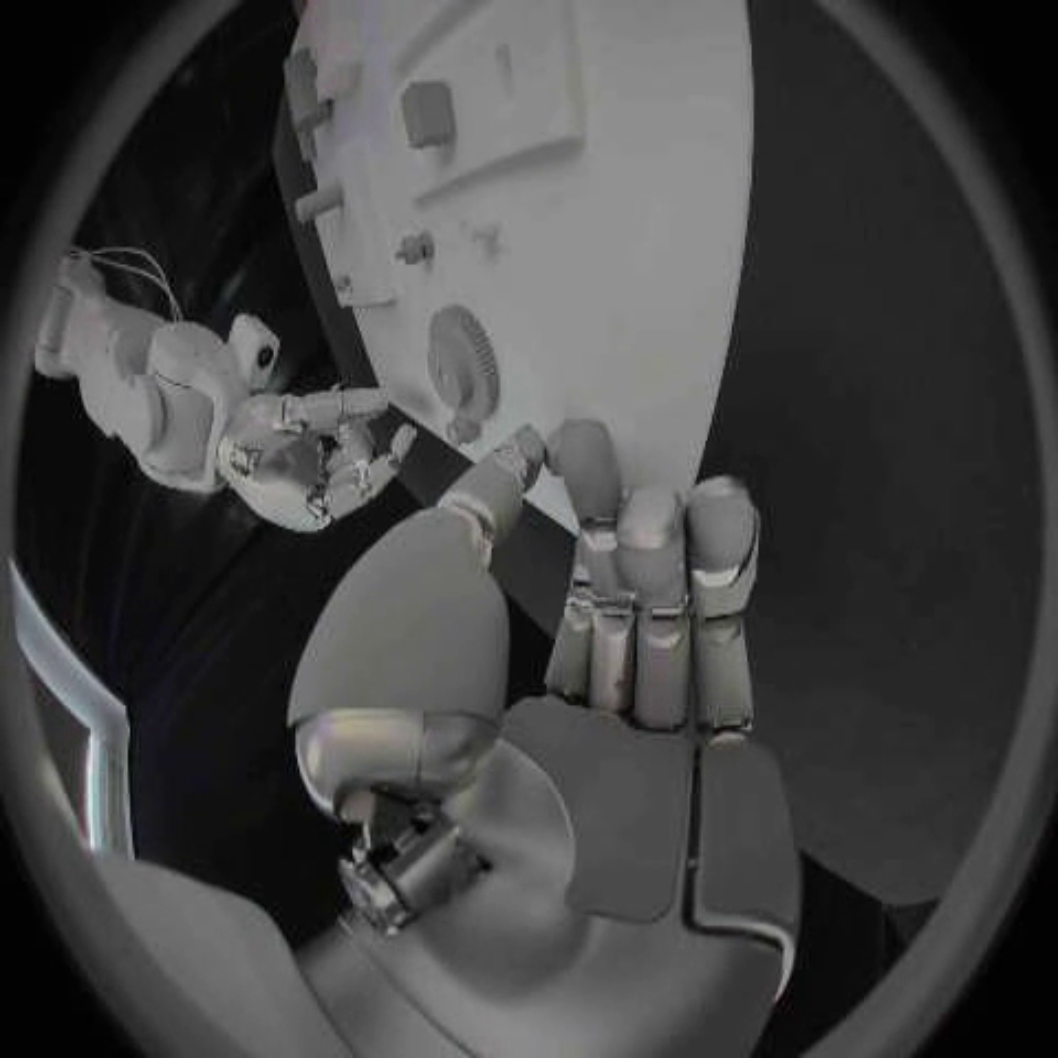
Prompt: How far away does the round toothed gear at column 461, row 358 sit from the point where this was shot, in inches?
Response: Roughly 6.2 inches

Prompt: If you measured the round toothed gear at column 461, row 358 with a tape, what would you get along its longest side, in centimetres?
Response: Roughly 7.6 centimetres

